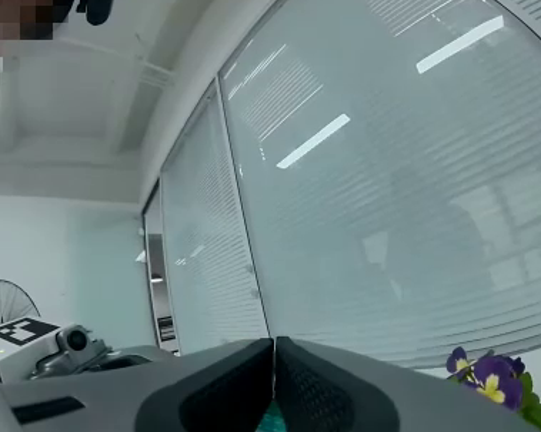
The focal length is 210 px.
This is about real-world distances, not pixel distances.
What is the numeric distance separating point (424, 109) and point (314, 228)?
1.430ft

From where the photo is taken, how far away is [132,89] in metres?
1.939

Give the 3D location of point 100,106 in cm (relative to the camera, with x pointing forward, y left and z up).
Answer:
(205.4, 200.5, 133.0)

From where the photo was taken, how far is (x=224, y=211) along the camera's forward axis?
3.298 ft

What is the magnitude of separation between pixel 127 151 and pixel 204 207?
93.88 inches

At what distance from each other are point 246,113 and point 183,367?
40.63 inches

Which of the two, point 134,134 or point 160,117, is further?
point 134,134

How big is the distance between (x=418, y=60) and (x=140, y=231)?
109.47 inches

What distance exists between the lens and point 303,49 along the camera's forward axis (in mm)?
717

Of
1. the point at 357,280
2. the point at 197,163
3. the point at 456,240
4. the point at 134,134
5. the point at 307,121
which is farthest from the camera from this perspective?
the point at 134,134

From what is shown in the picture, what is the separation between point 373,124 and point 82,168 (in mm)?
3151

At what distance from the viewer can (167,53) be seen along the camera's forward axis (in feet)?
6.032

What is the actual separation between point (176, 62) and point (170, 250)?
195.1 cm

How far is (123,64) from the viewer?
1710mm

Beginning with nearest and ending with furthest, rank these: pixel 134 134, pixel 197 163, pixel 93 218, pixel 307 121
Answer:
pixel 307 121 → pixel 197 163 → pixel 93 218 → pixel 134 134

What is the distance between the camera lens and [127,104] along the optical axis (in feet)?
6.805

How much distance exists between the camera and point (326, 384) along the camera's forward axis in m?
0.062

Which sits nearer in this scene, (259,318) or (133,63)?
(259,318)

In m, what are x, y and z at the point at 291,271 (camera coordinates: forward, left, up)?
(0.690, -0.070, -0.183)

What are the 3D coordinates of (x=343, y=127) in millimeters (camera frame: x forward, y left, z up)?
(587, -209, 259)

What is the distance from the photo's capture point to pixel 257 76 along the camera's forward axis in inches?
35.95

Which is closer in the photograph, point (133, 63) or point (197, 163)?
point (197, 163)

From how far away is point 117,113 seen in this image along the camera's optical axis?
2.144 meters
